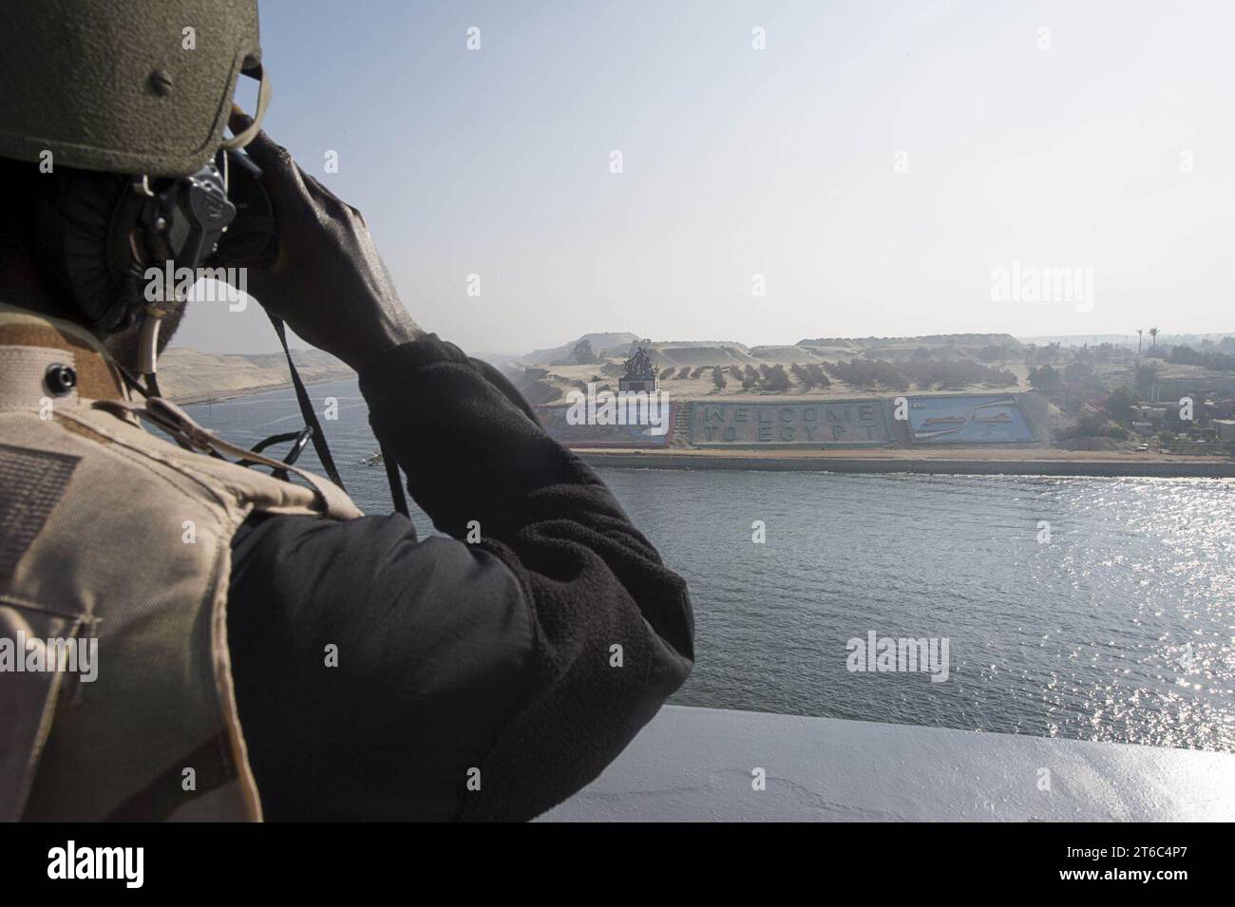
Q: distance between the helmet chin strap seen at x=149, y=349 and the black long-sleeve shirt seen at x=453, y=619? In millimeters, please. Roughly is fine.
As the crow flies, the helmet chin strap seen at x=149, y=349 to the black long-sleeve shirt seen at x=453, y=619 is 341 millimeters.
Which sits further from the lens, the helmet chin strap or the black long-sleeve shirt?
Between the black long-sleeve shirt and the helmet chin strap, the one lying at greater depth is the helmet chin strap.
